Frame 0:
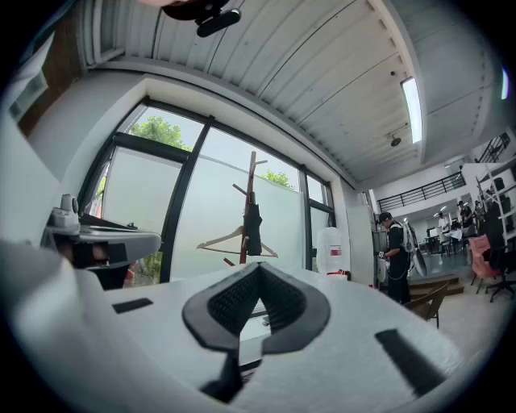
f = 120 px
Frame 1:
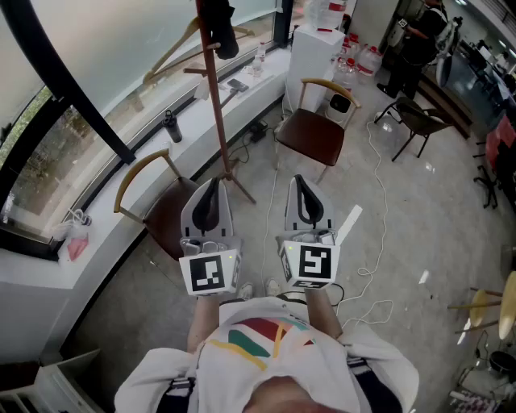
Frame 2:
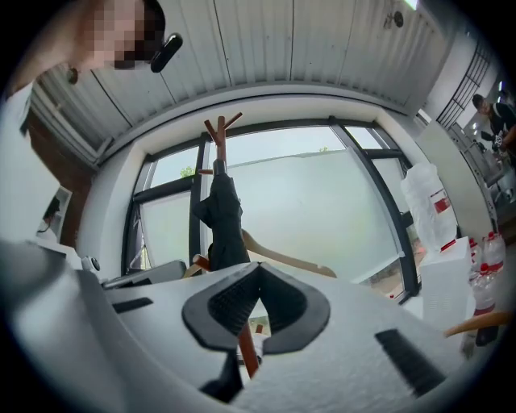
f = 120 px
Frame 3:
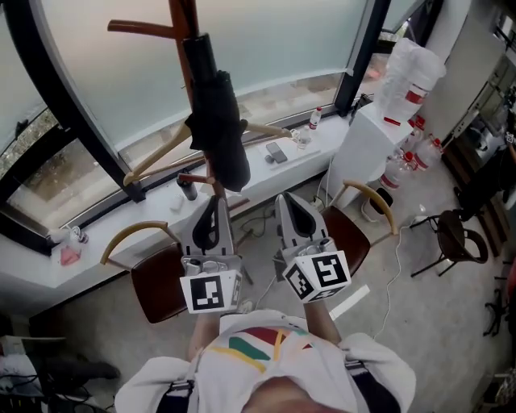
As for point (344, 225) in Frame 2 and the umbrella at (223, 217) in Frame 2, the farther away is point (344, 225) in Frame 2.
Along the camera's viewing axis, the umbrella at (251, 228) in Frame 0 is 56 cm out.
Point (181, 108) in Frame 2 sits 104 cm from the camera.
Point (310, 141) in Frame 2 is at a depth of 127 cm.
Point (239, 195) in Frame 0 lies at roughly 135 cm from the camera.
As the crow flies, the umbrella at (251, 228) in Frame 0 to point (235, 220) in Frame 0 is 71 cm.
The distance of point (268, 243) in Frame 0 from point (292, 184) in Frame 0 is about 107 cm.
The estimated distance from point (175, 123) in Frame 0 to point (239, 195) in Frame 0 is 122 cm.
